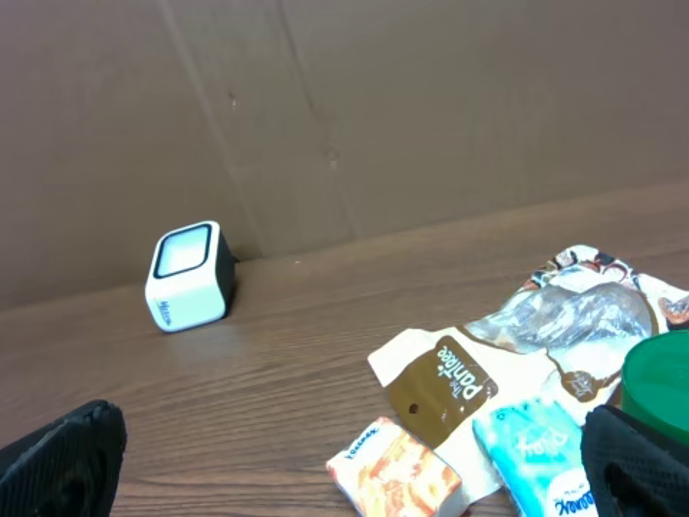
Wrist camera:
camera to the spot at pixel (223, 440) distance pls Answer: Around 14.8 inches
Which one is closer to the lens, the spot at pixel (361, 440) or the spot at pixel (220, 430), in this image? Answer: The spot at pixel (361, 440)
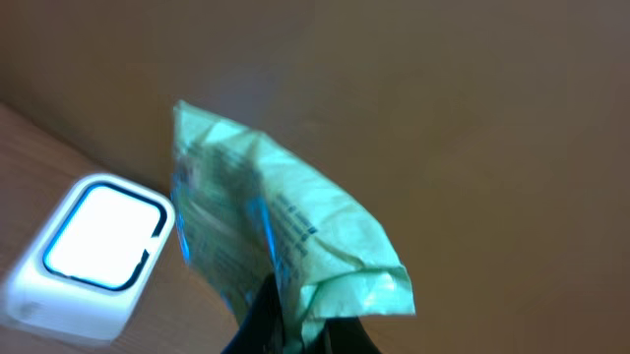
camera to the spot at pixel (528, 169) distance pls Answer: Around 10.4 inches
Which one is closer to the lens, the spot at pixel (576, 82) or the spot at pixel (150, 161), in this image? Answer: The spot at pixel (576, 82)
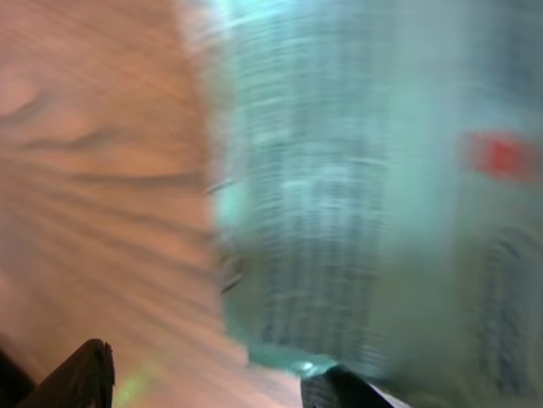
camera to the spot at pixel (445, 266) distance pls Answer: Around 3.8 inches
